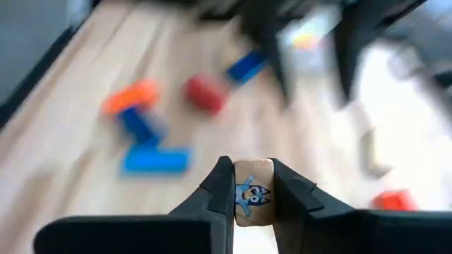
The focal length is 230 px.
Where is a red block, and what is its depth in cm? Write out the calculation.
Pixel: (206, 94)
Endpoints: (186, 82), (225, 102)
Span in the image = √((225 - 186)² + (102 - 82)²) = 44 px
Physical span ≈ 6.5 cm
Distance from the camera = focal length · physical span / span in the image = 230 · 6.5 / 44 = 34.0 cm
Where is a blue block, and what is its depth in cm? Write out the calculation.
Pixel: (247, 67)
Endpoints: (241, 59), (253, 75)
Span in the image = √((253 - 241)² + (75 - 59)²) = 20 px
Physical span ≈ 3.7 cm
Distance from the camera = focal length · physical span / span in the image = 230 · 3.7 / 20 = 42.5 cm
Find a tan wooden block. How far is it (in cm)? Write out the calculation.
Pixel: (255, 197)
Endpoints: (254, 159), (255, 225)
Span in the image = √((255 - 254)² + (225 - 159)²) = 66 px
Physical span ≈ 2.5 cm
Distance from the camera = focal length · physical span / span in the image = 230 · 2.5 / 66 = 8.7 cm
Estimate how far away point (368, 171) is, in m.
0.33
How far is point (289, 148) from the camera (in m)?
0.34
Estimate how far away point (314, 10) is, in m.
0.18
